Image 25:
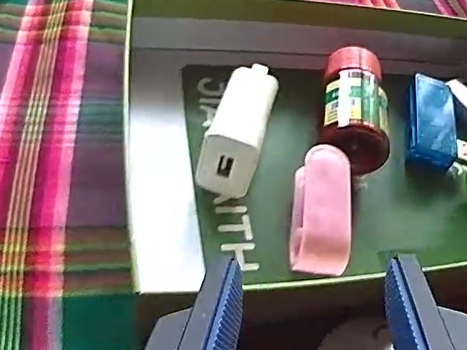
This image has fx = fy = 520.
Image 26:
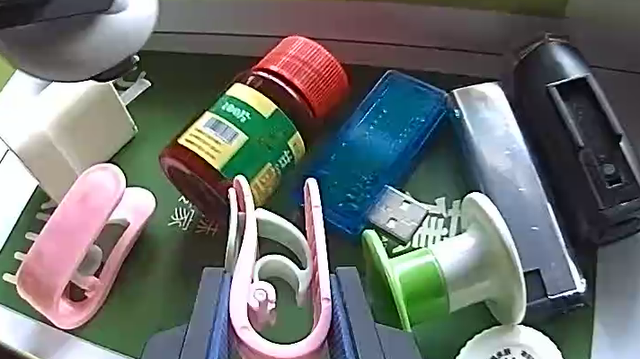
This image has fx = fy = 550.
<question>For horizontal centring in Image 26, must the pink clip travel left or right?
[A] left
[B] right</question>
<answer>B</answer>
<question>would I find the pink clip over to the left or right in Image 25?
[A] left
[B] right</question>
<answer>B</answer>
